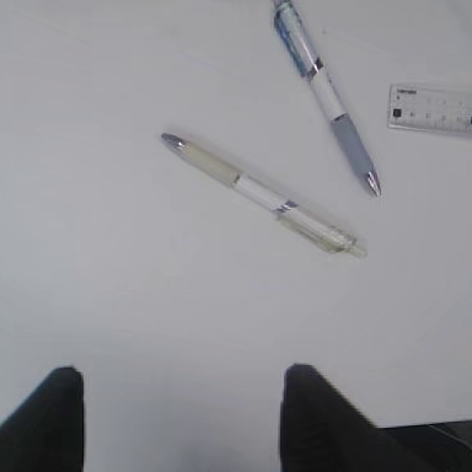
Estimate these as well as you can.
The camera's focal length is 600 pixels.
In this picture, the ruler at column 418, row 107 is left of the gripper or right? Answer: right
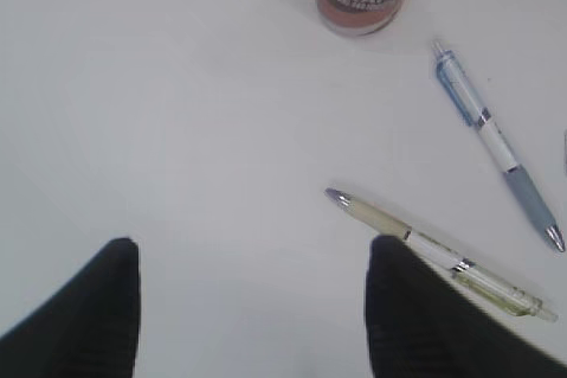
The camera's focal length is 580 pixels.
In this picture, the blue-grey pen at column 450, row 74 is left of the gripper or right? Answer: right
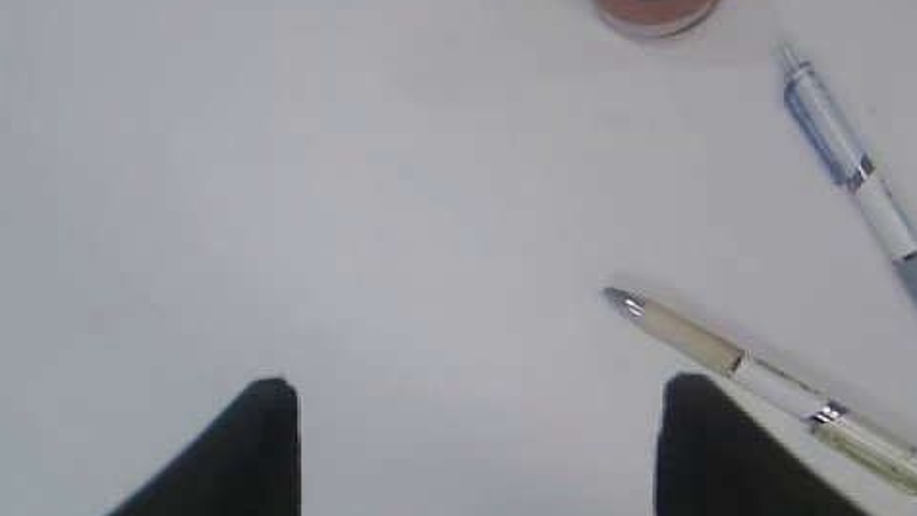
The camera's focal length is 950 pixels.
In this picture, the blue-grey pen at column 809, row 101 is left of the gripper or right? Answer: right
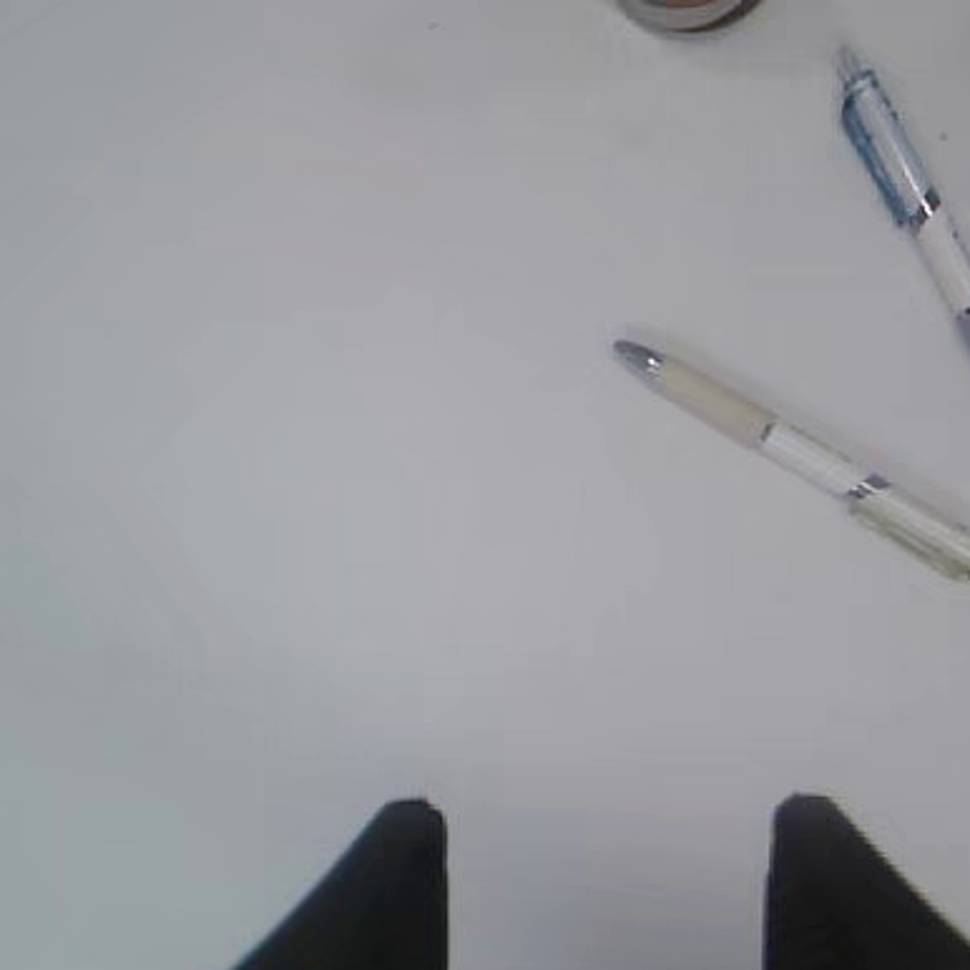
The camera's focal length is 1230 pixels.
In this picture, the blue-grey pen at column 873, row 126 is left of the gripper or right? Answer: right
